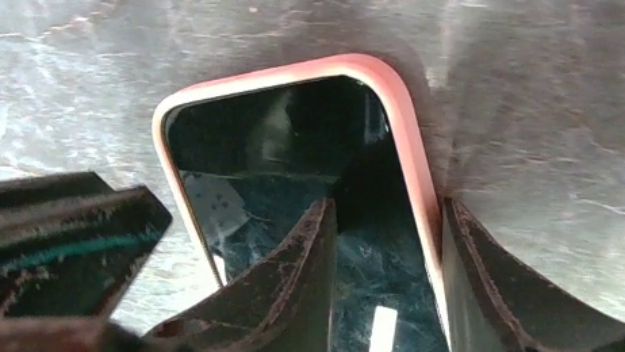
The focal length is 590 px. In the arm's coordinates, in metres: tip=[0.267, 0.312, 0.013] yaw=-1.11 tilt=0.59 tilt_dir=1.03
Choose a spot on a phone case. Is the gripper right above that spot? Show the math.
Phone case: at (275, 76)
Where the gripper would land: (392, 213)
Error right in the image ≈ -0.033 m
Error up in the image ≈ 0.033 m
Image right, in the arm's axes = (cos(yaw), sin(yaw)) = (cos(-1.11), sin(-1.11)) = (0.445, -0.896)
Image up, in the arm's axes = (-sin(yaw), cos(yaw)) = (0.896, 0.445)
Move = error right × image right + error up × image up = -0.033 × (0.445, -0.896) + 0.033 × (0.896, 0.445) = (0.015, 0.044) m
Goal = tip + move = (0.267, 0.312) + (0.015, 0.044) = (0.282, 0.356) m
Length of the move = √(0.015² + 0.044²) = 0.046 m
Lined up (within 0.02 m)? 0.046 ≥ 0.02, so no
